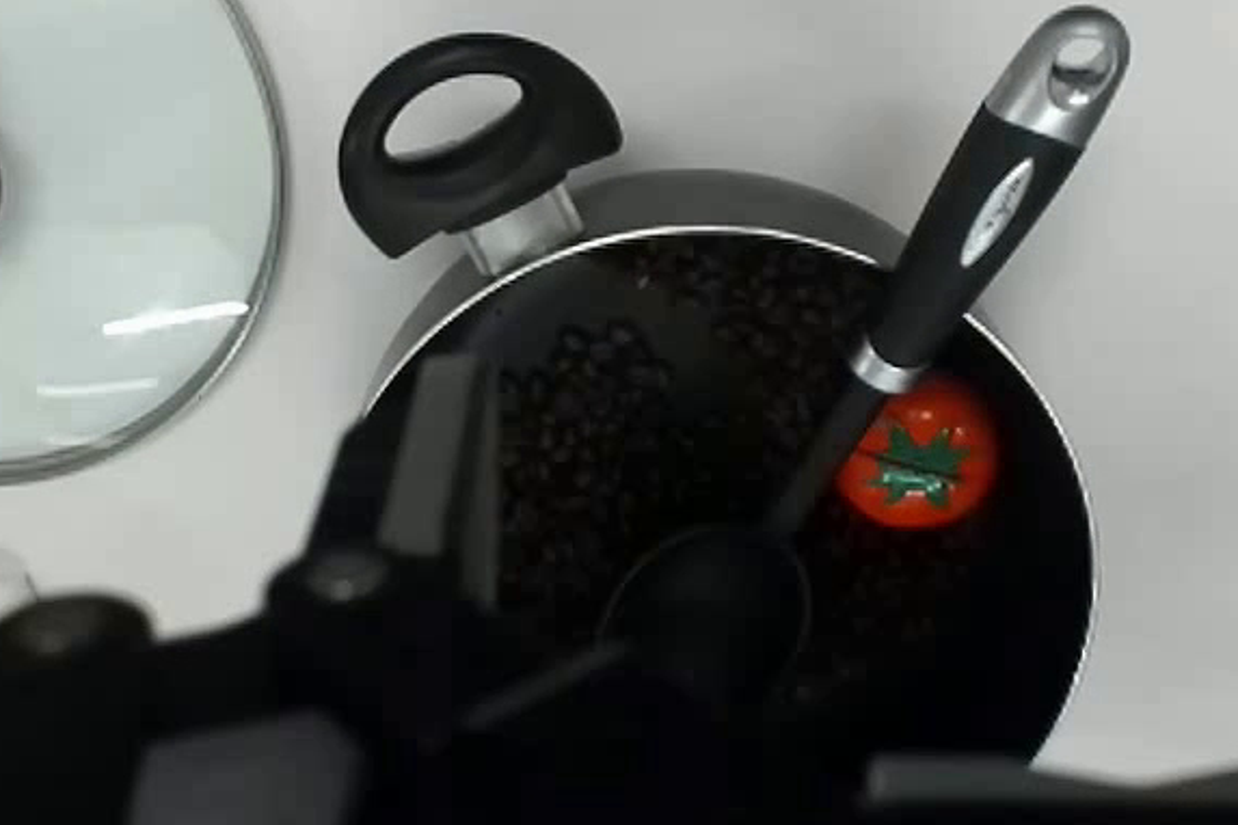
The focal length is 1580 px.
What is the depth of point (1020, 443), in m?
0.495
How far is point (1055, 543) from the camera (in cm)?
49.3
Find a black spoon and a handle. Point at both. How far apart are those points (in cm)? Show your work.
Black spoon: at (705, 607), depth ≈ 53.5 cm
Handle: at (437, 191), depth ≈ 46.8 cm
Gap across the image ≈ 16.2 cm
Depth gap = 53.5 - 46.8 = 6.7 cm
Total distance = √(gap across the image² + depth gap²) = √(16.2² + 6.7²) = 17.5 cm
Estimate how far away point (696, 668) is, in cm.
53.1
